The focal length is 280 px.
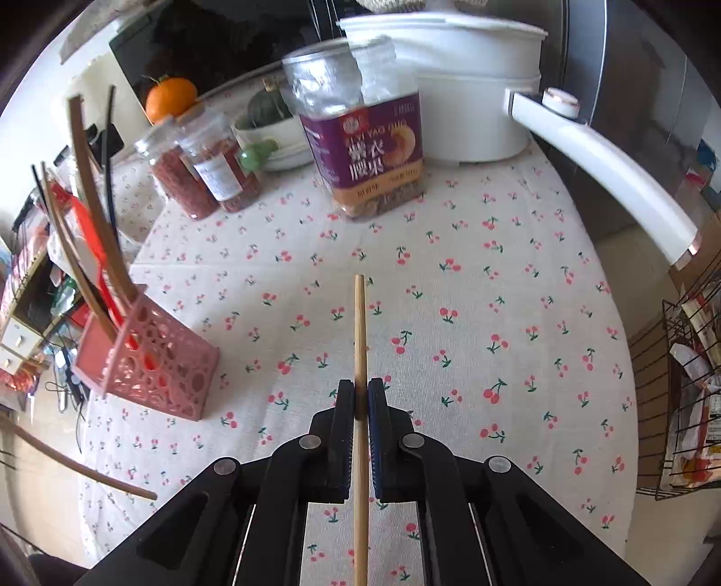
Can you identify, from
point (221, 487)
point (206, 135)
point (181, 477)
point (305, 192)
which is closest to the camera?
point (221, 487)

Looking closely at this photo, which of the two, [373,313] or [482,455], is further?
[373,313]

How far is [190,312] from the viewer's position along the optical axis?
24.3 cm

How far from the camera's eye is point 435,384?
0.581 ft

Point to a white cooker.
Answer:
[473, 81]

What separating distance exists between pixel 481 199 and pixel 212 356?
291 mm

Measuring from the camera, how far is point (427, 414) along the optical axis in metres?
0.169

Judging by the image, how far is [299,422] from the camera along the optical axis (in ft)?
0.591

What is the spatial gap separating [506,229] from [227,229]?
0.980ft

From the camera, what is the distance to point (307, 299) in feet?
0.738

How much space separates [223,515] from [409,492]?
0.048 metres

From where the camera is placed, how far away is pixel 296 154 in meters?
0.281

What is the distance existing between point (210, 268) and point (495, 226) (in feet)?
0.951

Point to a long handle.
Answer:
(604, 176)

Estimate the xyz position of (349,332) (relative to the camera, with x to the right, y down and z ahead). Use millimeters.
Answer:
(-9, 12, 205)

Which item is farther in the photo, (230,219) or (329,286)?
(230,219)

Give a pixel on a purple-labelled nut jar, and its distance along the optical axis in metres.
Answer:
(365, 149), 0.187 metres

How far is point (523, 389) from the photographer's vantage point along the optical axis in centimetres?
16.2

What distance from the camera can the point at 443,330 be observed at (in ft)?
0.635

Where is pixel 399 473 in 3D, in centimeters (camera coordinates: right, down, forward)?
(1.0, 4.3, 6.7)
